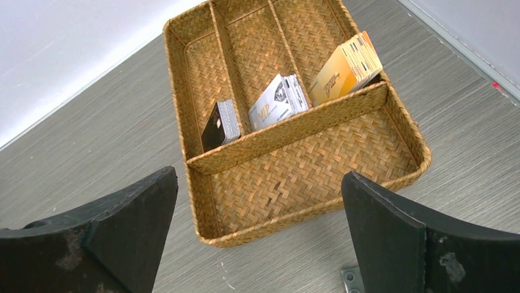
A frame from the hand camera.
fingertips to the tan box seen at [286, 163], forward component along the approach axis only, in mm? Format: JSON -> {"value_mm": 132}
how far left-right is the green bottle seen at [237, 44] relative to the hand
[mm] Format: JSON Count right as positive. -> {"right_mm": null}
